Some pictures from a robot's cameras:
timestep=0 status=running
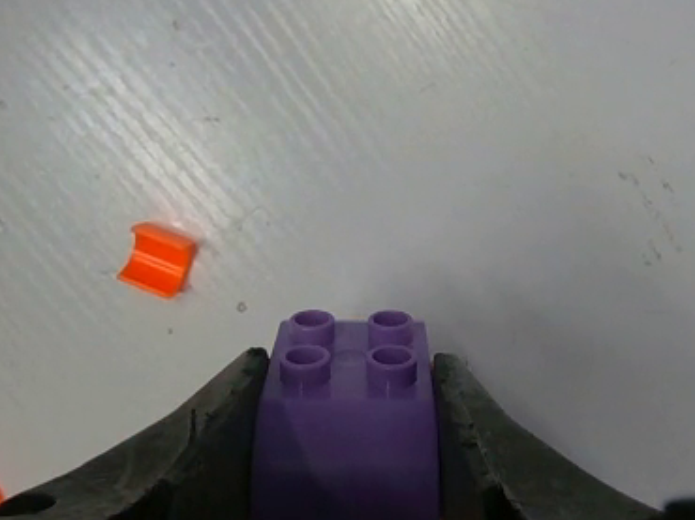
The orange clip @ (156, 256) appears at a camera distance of 20.6 centimeters.
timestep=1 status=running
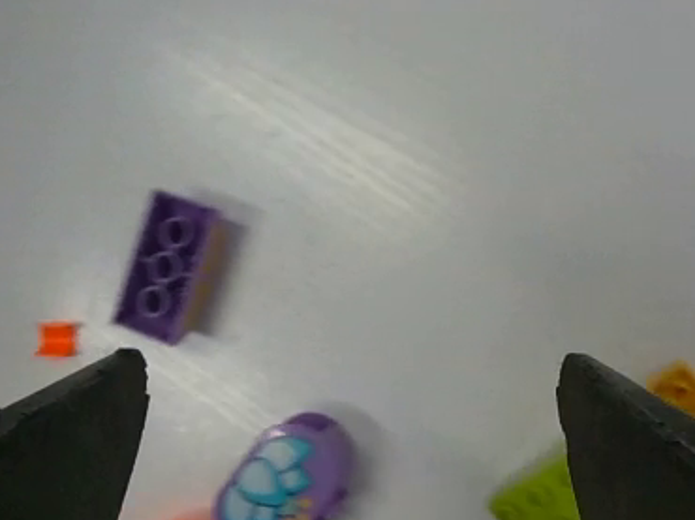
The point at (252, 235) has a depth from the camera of 34.2 centimeters.
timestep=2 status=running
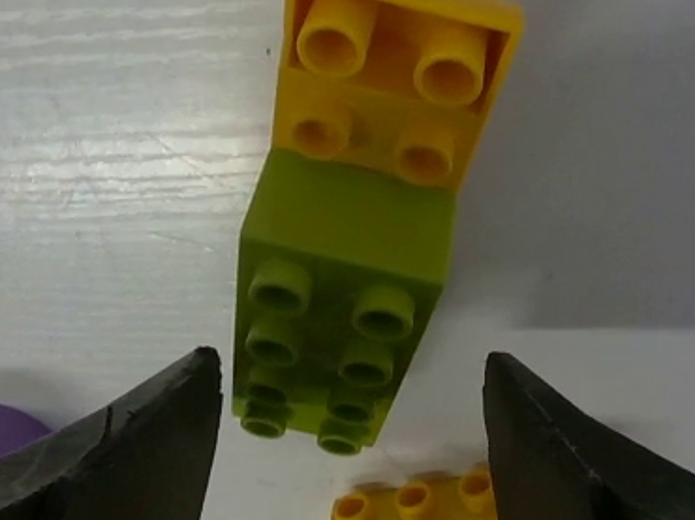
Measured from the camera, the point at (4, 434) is 18.1 centimeters away.
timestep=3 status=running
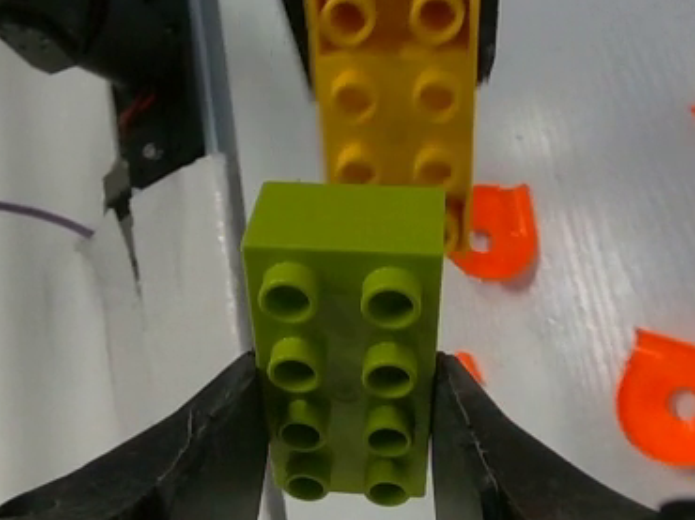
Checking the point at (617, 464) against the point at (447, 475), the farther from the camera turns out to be the point at (617, 464).
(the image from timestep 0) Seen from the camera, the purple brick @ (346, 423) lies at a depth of 12.8 centimeters.
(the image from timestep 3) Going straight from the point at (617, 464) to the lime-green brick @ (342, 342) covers 22.5 centimeters.
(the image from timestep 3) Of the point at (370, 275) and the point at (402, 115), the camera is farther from the point at (402, 115).
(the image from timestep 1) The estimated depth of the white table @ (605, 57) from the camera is 31.2 centimeters.
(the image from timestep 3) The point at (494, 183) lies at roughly 36.5 centimeters from the camera.
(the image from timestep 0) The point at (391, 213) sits 19.9 centimeters from the camera.
